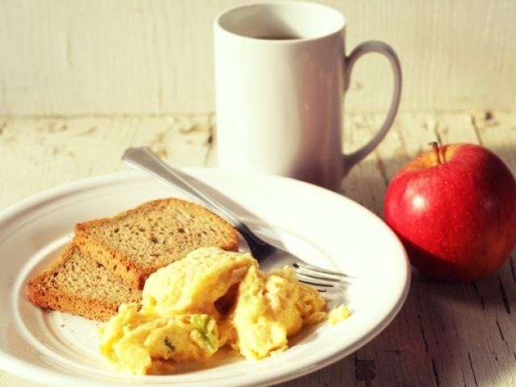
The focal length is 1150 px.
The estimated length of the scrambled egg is 0.12 m.
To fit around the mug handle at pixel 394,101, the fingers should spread 0.03 m.
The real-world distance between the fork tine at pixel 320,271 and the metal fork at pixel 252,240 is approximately 0.05 m.
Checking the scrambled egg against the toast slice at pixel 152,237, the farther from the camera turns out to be the toast slice.
